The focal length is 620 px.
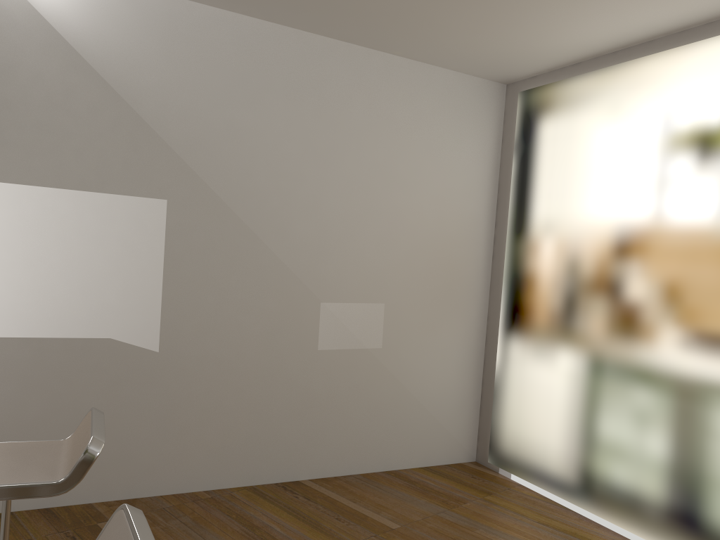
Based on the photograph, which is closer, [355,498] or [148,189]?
[148,189]

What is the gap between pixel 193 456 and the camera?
11.7 feet

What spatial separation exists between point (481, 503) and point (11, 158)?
126 inches

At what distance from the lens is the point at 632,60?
11.7 feet

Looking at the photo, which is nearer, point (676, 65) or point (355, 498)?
point (676, 65)

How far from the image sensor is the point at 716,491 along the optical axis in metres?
2.99

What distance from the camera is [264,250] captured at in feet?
12.2

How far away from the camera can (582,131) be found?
3.85 metres

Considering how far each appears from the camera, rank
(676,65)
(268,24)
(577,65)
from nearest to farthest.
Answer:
(676,65) < (268,24) < (577,65)

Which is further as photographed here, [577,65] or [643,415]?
[577,65]

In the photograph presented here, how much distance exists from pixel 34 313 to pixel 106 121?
1051 millimetres

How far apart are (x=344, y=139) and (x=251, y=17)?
885 millimetres

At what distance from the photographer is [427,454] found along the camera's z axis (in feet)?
14.3

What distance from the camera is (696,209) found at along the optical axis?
124 inches

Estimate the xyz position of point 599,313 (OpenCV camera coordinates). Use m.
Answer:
(1.40, 0.25, 3.65)

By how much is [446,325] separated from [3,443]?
2.97 meters

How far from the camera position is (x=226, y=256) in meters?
3.60

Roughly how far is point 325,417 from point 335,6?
2.43 m

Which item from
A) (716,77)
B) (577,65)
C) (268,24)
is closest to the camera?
(716,77)

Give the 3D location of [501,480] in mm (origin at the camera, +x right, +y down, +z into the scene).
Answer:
(953, 1416, 4193)

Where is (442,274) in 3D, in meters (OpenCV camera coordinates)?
(0.57, 0.03, 4.33)

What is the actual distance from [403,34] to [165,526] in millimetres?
2996

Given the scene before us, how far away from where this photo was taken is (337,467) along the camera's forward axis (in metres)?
4.02
